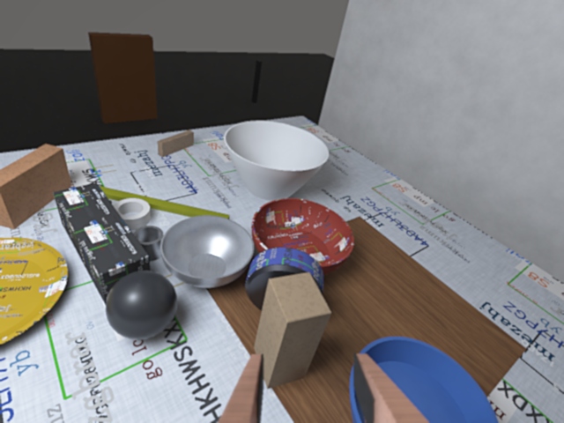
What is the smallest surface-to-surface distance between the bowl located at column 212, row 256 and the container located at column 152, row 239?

approx. 7 mm

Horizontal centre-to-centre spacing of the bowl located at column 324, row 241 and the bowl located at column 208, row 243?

approx. 127 mm

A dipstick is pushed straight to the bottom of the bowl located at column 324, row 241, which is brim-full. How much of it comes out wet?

approx. 39 mm

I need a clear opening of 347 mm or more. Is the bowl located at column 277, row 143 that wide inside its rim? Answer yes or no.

no

